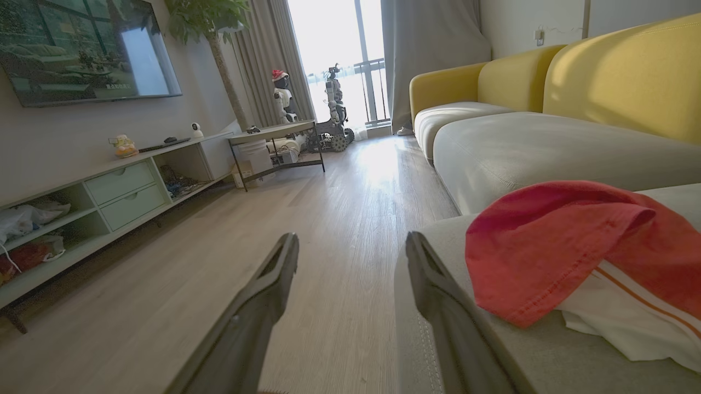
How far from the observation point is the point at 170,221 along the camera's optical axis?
199.5cm

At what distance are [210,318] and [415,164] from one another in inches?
66.37

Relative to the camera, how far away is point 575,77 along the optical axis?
1.164m

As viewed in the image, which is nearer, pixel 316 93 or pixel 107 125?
pixel 107 125

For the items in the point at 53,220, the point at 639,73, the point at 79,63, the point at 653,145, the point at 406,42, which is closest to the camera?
the point at 653,145

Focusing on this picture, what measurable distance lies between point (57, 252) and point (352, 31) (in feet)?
11.899

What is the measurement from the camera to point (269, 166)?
255.1cm

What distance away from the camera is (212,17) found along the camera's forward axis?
2.518 metres

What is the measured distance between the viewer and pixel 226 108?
9.883 feet

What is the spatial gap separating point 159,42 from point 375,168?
2058 millimetres

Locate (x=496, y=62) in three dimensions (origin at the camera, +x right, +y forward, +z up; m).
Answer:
(1.165, 2.123, 1.058)

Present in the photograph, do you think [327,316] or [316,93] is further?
[316,93]

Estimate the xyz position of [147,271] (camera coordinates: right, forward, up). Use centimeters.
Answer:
(-100.1, 132.8, -37.2)

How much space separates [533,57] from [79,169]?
2729 millimetres

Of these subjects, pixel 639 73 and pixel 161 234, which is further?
pixel 161 234

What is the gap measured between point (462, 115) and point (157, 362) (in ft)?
6.058

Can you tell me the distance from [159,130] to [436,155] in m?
2.121

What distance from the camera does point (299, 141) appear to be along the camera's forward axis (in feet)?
11.484

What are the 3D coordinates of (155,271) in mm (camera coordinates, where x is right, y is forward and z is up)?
(-944, 1312, -367)

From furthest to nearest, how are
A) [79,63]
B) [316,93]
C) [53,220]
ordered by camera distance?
[316,93]
[79,63]
[53,220]

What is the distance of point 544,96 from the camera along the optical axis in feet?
4.712

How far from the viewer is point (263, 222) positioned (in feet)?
5.366

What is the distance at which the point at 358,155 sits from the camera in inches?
111.10
